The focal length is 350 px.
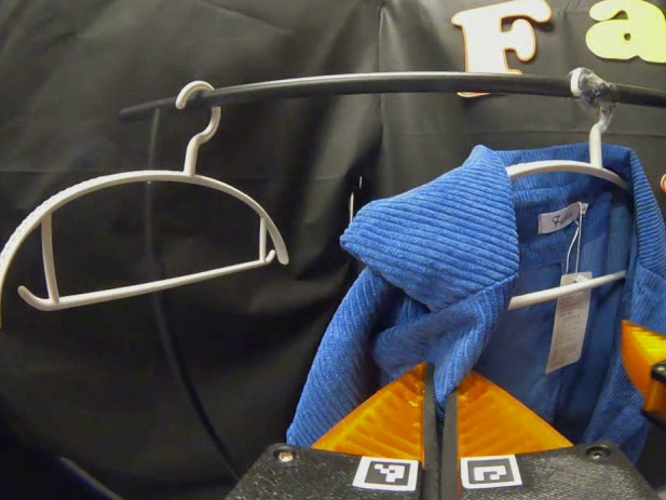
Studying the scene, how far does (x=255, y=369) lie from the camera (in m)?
0.701

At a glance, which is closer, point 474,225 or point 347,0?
point 474,225

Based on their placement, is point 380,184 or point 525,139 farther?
point 380,184

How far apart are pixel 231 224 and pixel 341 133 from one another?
1.209ft

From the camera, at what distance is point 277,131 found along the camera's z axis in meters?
0.698

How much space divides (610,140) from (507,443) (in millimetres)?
706

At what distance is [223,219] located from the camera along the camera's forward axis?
637 mm

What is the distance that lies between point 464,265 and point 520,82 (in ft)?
0.547

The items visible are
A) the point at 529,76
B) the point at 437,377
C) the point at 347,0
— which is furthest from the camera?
the point at 347,0

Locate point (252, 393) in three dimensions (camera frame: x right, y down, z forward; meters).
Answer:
(-0.199, 0.352, 0.689)

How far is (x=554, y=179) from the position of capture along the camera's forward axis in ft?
0.637

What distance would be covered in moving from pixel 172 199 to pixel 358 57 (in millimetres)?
655

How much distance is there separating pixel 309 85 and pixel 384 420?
0.237 meters

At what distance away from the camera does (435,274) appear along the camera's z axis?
0.127 m

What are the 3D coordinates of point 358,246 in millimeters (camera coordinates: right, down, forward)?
(11, -2, 143)

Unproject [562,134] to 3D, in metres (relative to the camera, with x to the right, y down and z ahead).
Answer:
(0.468, -0.273, 0.560)

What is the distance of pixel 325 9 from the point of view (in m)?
0.699

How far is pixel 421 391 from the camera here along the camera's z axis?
11.8 cm

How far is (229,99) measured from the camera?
0.820 ft

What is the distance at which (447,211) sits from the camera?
135mm

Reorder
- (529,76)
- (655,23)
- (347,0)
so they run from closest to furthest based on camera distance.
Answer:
(529,76) → (655,23) → (347,0)

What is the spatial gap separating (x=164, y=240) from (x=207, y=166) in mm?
170

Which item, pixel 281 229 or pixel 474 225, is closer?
pixel 474 225
